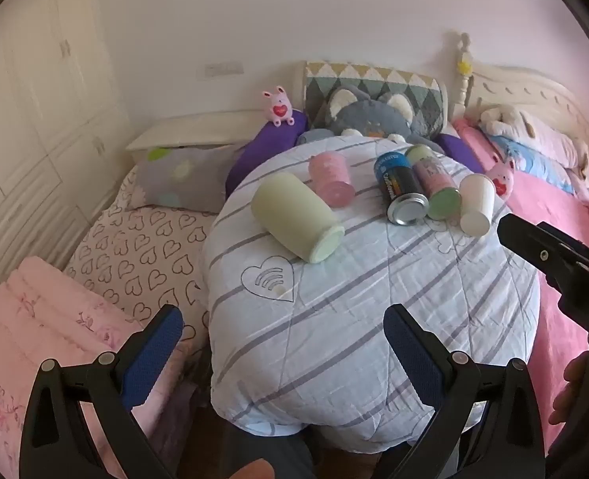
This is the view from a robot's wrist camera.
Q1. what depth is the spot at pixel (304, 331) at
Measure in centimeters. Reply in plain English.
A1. Depth: 24.1 cm.

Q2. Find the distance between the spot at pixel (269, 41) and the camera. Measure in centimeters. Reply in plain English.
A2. The spot at pixel (269, 41) sits about 96.6 cm away.

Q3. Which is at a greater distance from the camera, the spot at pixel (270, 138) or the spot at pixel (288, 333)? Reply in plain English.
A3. The spot at pixel (270, 138) is the farther one.

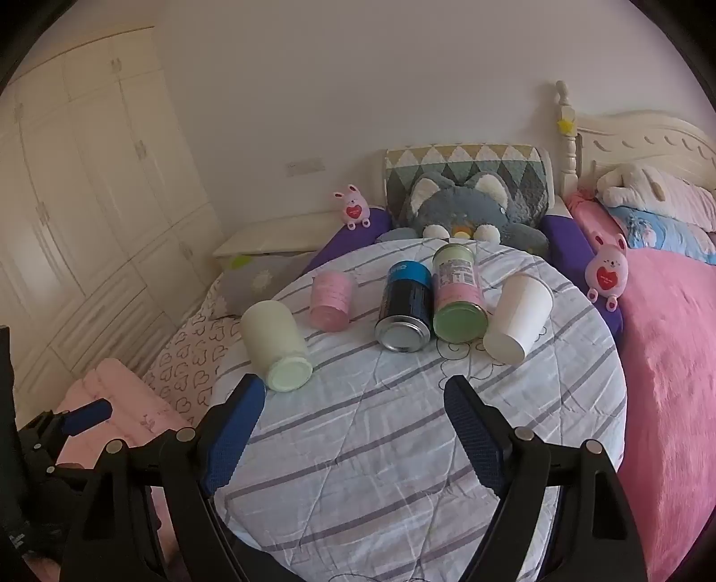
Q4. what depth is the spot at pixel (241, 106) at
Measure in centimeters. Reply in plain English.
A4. Depth: 120.7 cm.

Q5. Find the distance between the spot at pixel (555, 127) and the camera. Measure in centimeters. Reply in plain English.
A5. The spot at pixel (555, 127) sits about 72.6 cm away.

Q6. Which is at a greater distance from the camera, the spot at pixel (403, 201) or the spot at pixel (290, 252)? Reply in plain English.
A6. The spot at pixel (290, 252) is the farther one.

